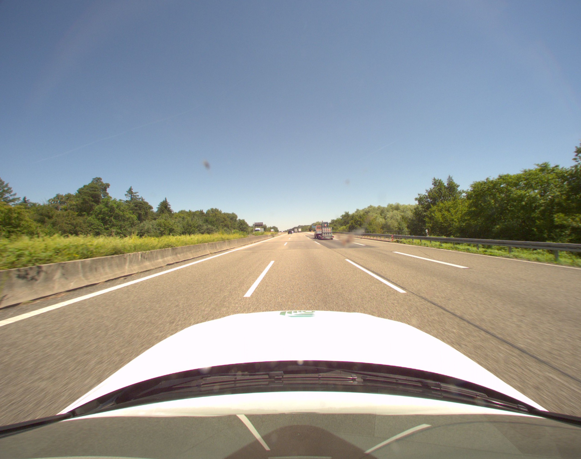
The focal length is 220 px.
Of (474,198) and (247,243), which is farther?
(247,243)

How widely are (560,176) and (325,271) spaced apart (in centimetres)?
1682

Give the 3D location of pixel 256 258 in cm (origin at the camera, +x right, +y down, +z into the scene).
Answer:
(-213, 170, 1235)

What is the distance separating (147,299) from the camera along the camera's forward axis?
5.06m

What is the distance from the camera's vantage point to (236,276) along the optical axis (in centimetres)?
742

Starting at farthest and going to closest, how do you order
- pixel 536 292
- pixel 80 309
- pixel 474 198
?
pixel 474 198
pixel 536 292
pixel 80 309

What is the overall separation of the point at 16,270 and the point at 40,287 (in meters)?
0.61

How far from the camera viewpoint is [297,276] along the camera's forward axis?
7260 mm

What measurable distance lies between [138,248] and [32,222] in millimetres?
30575

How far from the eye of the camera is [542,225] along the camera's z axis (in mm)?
12771

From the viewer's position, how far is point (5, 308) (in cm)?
450

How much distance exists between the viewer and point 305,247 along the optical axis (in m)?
19.0

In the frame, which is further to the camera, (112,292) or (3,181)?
(3,181)

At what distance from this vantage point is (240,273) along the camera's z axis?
8005 millimetres

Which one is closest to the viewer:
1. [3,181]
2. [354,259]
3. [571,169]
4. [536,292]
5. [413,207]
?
[536,292]

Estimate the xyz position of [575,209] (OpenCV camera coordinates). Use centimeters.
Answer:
(1553, -101, 1200)

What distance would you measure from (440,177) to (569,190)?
15173mm

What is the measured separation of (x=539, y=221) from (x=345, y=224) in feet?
201

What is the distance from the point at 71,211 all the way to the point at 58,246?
67.8 meters

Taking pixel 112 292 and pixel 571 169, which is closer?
pixel 112 292

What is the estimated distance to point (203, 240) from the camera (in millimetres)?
15183

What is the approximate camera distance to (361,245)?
19.9 m

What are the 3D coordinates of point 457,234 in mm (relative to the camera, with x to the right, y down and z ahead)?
(16336, 576, 21779)
